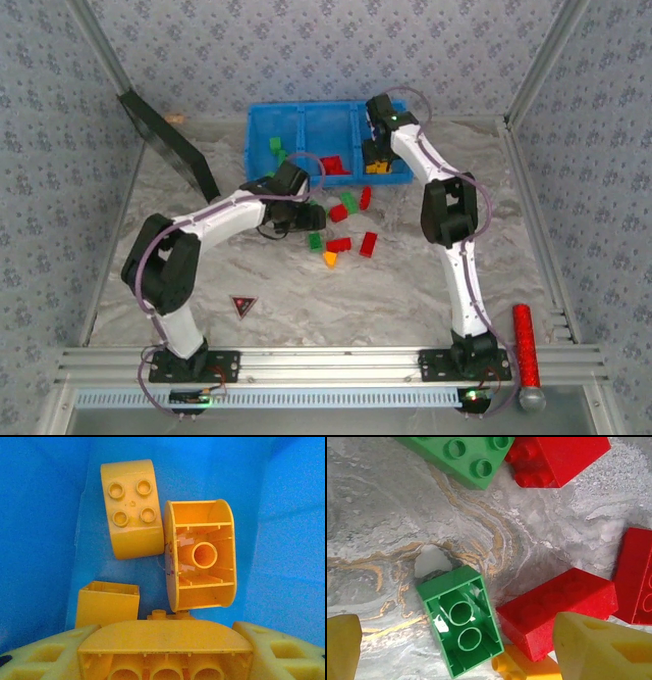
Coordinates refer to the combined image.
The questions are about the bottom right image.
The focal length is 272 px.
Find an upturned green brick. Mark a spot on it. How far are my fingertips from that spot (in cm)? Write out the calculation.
Where the fingertips would meet: at (456, 628), depth: about 9.3 cm
Upturned green brick: at (462, 627), depth: about 14.0 cm
Ahead = object depth - fingertip depth = 14.0 - 9.3 = 4.7 cm
Right of the fingertips: about 0.4 cm
Down from the fingertips: about 1.7 cm
Straight-line distance = sqrt(ahead^2 + right^2 + down^2) = sqrt(4.7^2 + 0.4^2 + 1.7^2) = 5.0 cm
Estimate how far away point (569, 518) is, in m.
0.18
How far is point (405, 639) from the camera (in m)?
0.15
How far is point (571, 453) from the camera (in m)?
0.13
